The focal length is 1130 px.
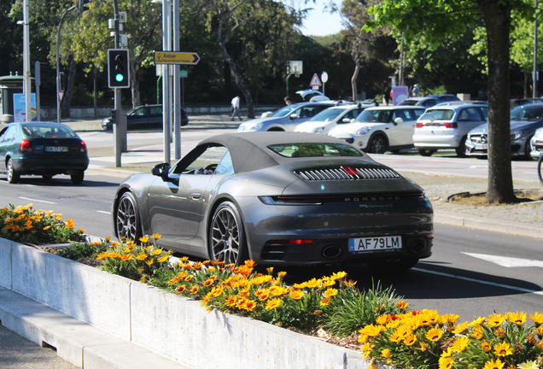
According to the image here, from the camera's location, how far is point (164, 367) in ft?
21.3

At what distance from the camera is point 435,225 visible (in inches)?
670

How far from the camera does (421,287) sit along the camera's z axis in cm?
1014

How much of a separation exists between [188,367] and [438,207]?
12.4 m

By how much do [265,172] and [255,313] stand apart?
4.00m

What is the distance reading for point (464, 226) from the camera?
55.5 feet

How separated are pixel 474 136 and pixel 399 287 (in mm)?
25013

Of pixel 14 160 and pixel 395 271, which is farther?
pixel 14 160

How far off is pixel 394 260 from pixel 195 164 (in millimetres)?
3117

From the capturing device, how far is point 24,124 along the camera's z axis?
94.2 feet

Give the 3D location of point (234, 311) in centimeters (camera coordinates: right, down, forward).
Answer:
(-20, 69, 610)

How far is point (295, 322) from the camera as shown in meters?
5.98

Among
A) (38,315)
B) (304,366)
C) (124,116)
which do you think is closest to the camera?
(304,366)

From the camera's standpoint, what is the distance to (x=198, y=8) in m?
73.8

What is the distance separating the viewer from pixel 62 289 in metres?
8.36

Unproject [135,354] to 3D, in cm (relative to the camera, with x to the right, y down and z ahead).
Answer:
(-82, 103, 682)

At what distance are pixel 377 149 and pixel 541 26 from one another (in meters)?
37.4

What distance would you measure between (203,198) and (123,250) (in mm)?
2442

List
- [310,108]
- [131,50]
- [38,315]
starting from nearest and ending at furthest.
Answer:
[38,315]
[310,108]
[131,50]

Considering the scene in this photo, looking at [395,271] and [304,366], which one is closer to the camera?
[304,366]

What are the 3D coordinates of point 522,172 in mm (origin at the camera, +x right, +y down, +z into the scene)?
(6117, -280, 27434)

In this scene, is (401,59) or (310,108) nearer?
(310,108)

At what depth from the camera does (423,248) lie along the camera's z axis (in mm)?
10068
